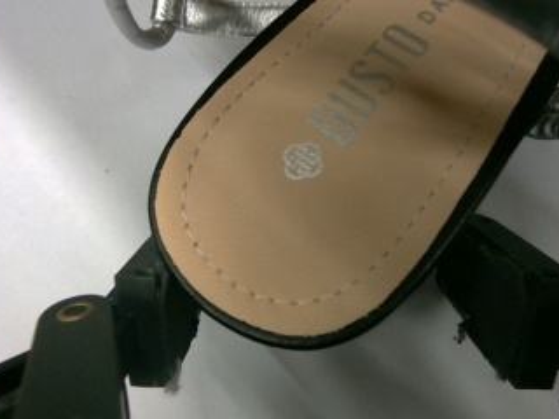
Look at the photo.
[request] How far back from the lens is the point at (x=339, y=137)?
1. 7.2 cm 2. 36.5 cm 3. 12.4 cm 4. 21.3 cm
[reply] 1
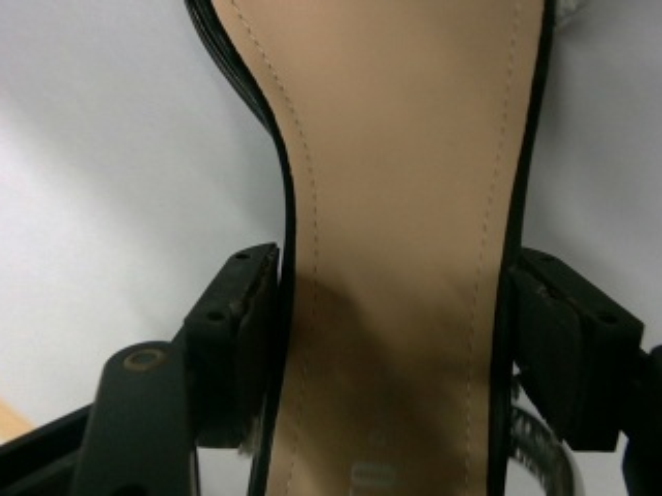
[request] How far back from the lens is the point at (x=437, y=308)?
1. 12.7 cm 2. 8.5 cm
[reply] 2
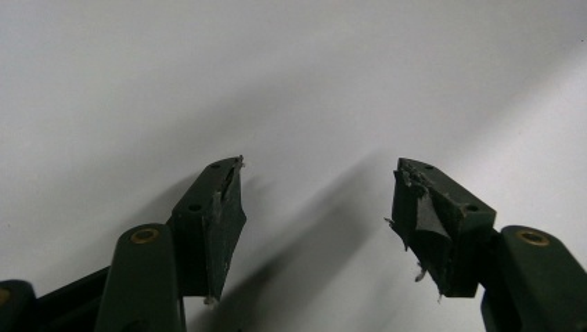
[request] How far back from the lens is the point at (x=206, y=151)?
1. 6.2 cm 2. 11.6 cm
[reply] 2
